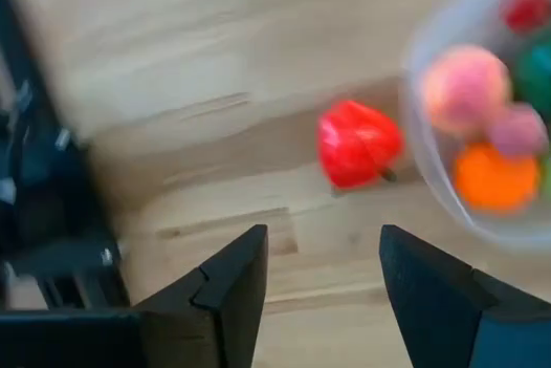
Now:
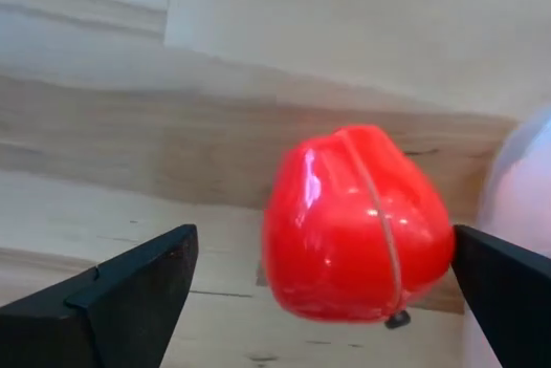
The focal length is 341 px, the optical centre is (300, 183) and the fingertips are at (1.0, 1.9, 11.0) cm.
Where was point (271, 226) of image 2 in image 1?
[320, 157]
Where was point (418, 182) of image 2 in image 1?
[373, 119]
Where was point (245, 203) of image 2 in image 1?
[313, 159]
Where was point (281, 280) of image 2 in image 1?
[330, 175]
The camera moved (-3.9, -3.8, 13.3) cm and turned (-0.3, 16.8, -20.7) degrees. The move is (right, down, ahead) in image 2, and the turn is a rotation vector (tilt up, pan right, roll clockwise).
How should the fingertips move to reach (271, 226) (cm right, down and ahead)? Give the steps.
Same point in image 1: (320, 157)
Lens distortion: small
With the camera's turn undone = (320, 157) rotated by (0.3, -16.8, 20.7) degrees = (229, 145)
Disparity in y = 145 − 226 = -81 px
Pixels from centre = 145 − 183 = -38 px
Depth = (focal length × move down − pixels from centre × move ahead) ÷ disparity = (341 × (-3.8) − (-38) × 13.3) ÷ (-81) = (-1295.8 − (-505.4)) ÷ (-81) = -790.4 ÷ (-81) = 9.8 cm
Right of the camera = (x − centre x) × depth ÷ focal length = (271 − 300) × 9.8 ÷ 341 = -0.8 cm
Down from the camera = (y − centre y) × depth ÷ focal length = (226 − 183) × 9.8 ÷ 341 = 1.2 cm
Offset = (right, down, depth) − fingertips = (-0.8, 1.2, 9.8) − (1.0, 1.9, 11.0) = (-1.8, -0.7, -1.2) cm
Would closing now pinch that exact spot? maybe
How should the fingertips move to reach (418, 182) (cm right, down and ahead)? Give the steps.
Same point in image 1: (373, 119)
Lens distortion: small
With the camera's turn undone = (373, 119) rotated by (0.3, -16.8, 20.7) degrees = (292, 130)
Disparity in x = 292 − 418 = -126 px
Pixels from centre = 292 − 300 = -8 px
Depth = (focal length × move right − pixels from centre × move ahead) ÷ disparity = (341 × (-3.9) − (-8) × 13.3) ÷ (-126) = (-1329.9 − (-106.4)) ÷ (-126) = -1223.5 ÷ (-126) = 9.7 cm
Right of the camera = (x − centre x) × depth ÷ focal length = (418 − 300) × 9.7 ÷ 341 = 3.4 cm
Down from the camera = (y − centre y) × depth ÷ focal length = (182 − 183) × 9.7 ÷ 341 = 0.0 cm
Offset = (right, down, depth) − fingertips = (3.4, 0.0, 9.7) − (1.0, 1.9, 11.0) = (2.4, -1.9, -1.3) cm
Would closing now pinch that exact spot? no
